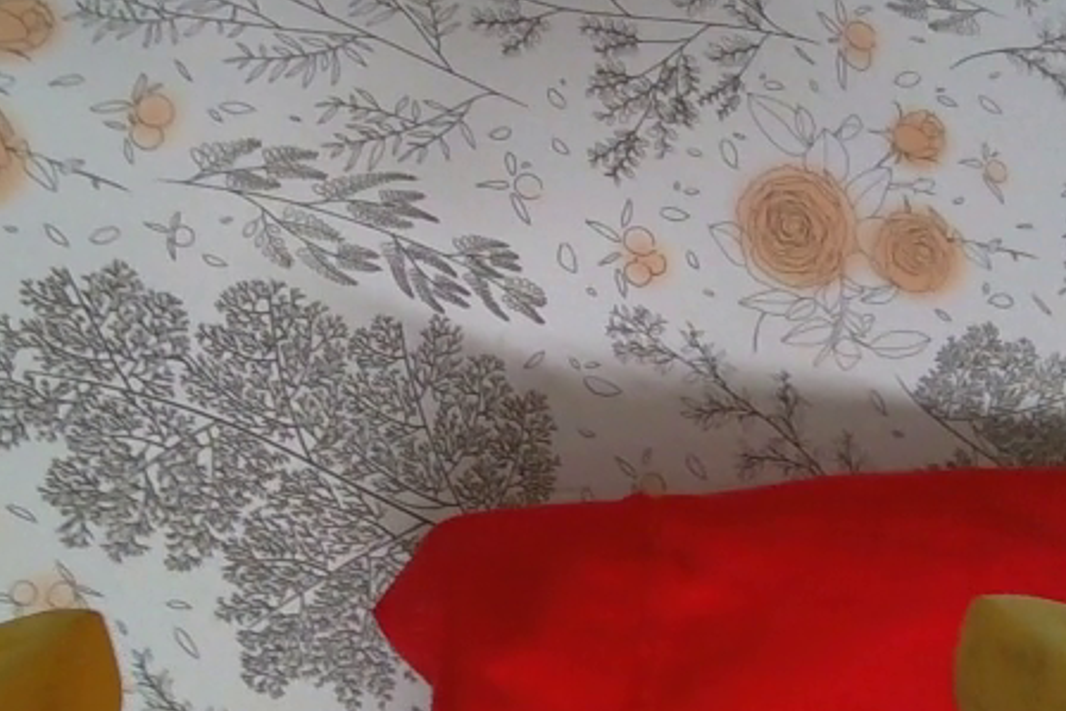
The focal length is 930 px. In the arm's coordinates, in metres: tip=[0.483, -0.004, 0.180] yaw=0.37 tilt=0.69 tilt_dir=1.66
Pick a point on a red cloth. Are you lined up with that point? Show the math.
Red cloth: at (695, 686)
Where the gripper would land if lowered straight down: (398, 557)
Offset right in the picture ≈ 0.065 m
Offset up in the picture ≈ -0.027 m
Picture right, in the arm's axes = (cos(yaw), sin(yaw)) = (cos(0.37), sin(0.37)) = (0.932, 0.362)
Picture up, in the arm's axes = (-sin(yaw), cos(yaw)) = (-0.362, 0.932)
Move = offset right × picture right + offset up × picture up = 0.065 × (0.932, 0.362) + (-0.027) × (-0.362, 0.932) = (0.070, -0.002) m
Target = tip + move = (0.483, -0.004) + (0.070, -0.002) = (0.553, -0.006) m
Distance to move = √(0.070² + (-0.002)²) = 0.070 m
Lined up (within 0.02 m)? 0.070 ≥ 0.02, so no
